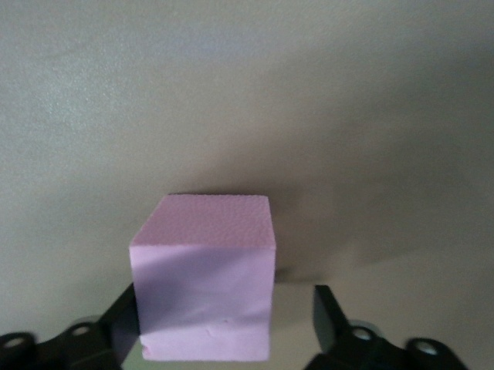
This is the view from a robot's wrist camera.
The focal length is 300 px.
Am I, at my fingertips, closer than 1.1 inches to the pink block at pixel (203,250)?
No
